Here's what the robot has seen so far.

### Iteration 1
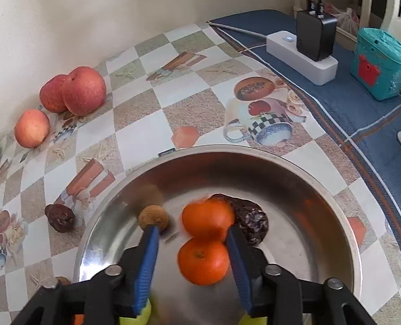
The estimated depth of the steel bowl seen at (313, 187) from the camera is 14.6 cm.

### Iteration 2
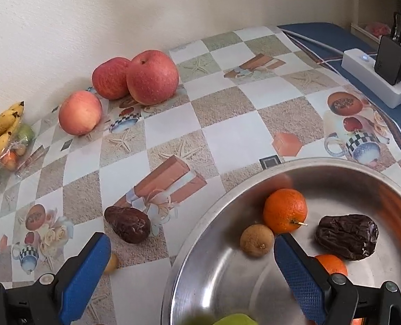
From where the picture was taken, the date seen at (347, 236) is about 12.5 cm away.
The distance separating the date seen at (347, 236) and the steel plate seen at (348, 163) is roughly 6.0 cm.
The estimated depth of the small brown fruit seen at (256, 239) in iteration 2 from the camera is 14.5 cm.
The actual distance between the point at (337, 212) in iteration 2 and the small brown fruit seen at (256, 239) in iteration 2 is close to 8.1 cm.
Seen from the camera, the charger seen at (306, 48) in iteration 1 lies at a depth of 22.9 cm.
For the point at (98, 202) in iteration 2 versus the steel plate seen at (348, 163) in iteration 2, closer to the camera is the steel plate seen at (348, 163) in iteration 2.
